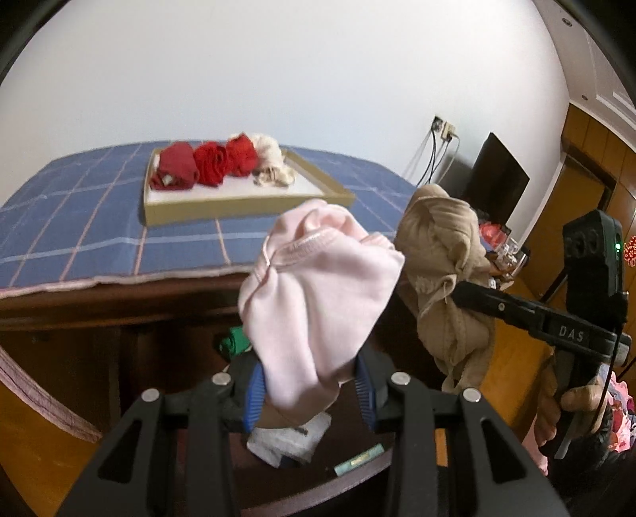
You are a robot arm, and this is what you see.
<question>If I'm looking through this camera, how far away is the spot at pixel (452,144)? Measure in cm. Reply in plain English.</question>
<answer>The spot at pixel (452,144) sits 92.9 centimetres from the camera.</answer>
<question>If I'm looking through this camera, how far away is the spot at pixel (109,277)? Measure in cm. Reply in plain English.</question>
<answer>The spot at pixel (109,277) sits 16.8 centimetres from the camera.</answer>
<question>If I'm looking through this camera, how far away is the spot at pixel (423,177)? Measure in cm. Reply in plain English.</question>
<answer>The spot at pixel (423,177) sits 102.2 centimetres from the camera.</answer>
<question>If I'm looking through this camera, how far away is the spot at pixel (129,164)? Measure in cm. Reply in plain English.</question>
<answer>The spot at pixel (129,164) sits 37.0 centimetres from the camera.</answer>
